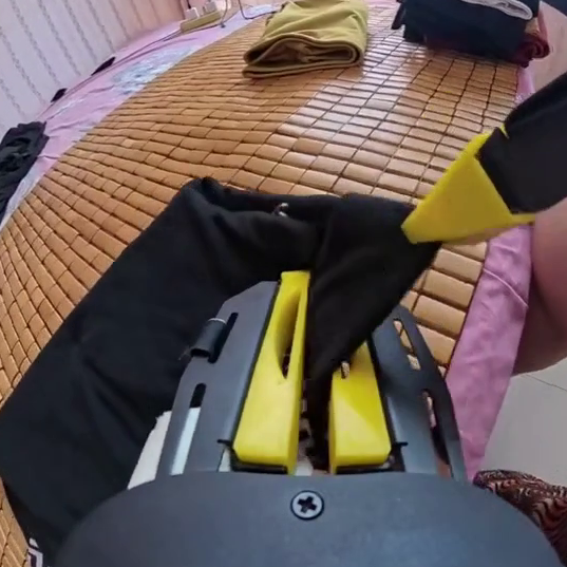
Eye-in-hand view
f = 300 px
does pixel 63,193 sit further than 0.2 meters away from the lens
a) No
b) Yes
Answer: b) Yes
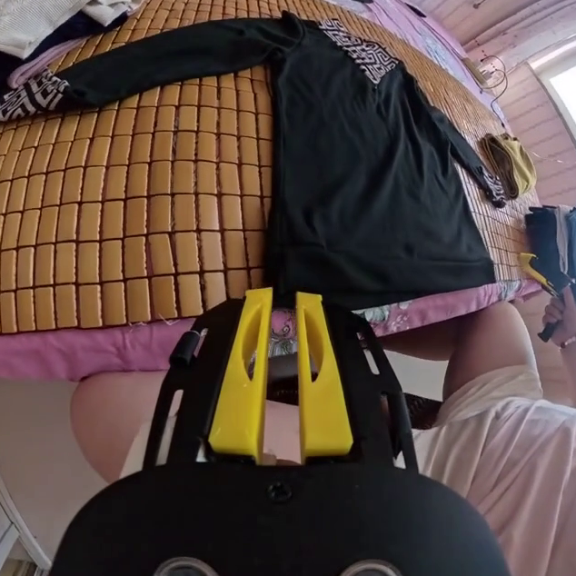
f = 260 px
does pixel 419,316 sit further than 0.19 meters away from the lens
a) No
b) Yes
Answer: b) Yes
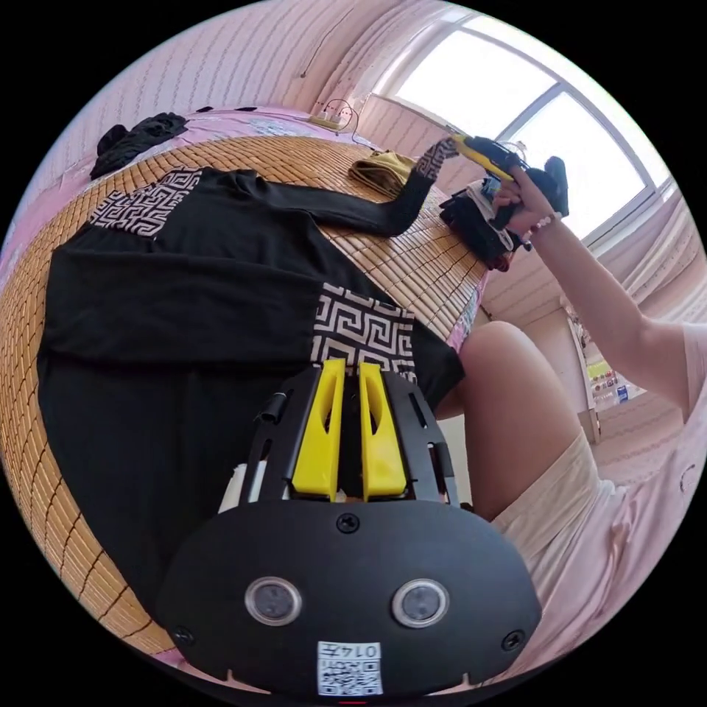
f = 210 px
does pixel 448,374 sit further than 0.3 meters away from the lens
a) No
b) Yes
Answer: a) No
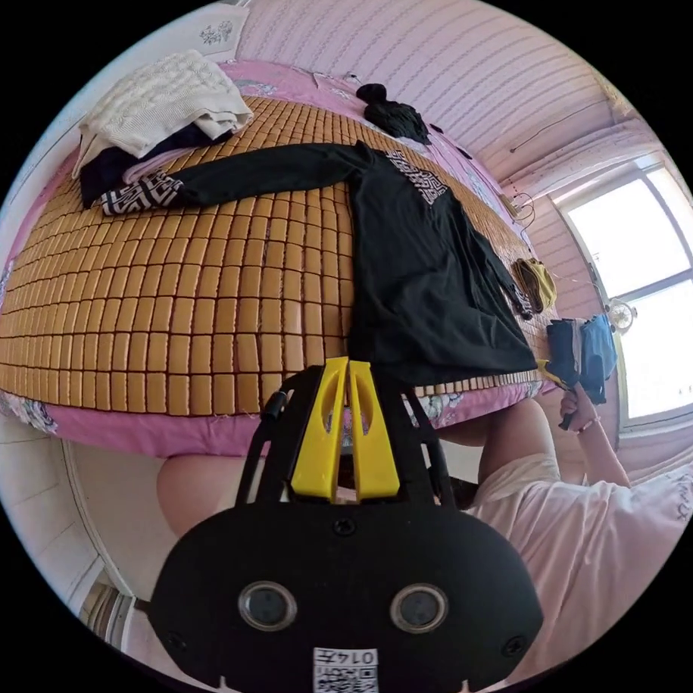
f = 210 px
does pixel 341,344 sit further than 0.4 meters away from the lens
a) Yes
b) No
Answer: b) No
